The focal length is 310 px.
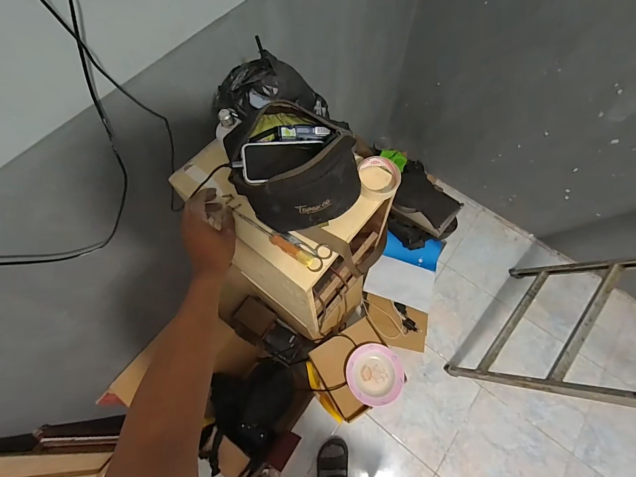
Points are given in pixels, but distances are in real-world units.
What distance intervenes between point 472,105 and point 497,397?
4.025ft

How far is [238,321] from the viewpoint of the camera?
125.5 centimetres

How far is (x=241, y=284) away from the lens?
129.7 centimetres

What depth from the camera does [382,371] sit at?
43.36 inches

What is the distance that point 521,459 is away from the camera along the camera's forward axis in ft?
3.971

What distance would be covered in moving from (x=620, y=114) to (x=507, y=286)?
2.592 feet

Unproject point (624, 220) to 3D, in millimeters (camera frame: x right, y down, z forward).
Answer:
(1216, -69, 1243)

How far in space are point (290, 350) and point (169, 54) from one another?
3.608 ft

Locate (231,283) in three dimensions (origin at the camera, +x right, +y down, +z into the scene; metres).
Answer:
(-0.351, 0.181, 1.270)

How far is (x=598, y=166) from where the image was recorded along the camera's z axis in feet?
3.878

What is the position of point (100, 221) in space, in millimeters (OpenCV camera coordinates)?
(-415, -33, 600)

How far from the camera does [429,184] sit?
150.2 cm

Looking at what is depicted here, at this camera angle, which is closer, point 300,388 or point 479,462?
point 300,388

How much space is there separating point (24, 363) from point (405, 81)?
160.8cm

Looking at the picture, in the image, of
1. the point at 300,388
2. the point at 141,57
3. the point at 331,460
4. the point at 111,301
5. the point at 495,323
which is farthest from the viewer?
the point at 495,323

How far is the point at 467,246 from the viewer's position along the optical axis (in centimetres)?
157.4

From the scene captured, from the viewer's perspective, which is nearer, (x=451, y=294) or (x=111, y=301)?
(x=111, y=301)

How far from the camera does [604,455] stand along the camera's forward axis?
1.215 meters

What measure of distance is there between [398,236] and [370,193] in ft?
3.163

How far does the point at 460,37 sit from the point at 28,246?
141.6 cm

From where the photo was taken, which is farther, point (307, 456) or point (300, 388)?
point (307, 456)

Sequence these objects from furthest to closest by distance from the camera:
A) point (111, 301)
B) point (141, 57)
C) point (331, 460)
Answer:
point (331, 460) > point (111, 301) > point (141, 57)

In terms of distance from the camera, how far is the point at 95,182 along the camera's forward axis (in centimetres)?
55.2
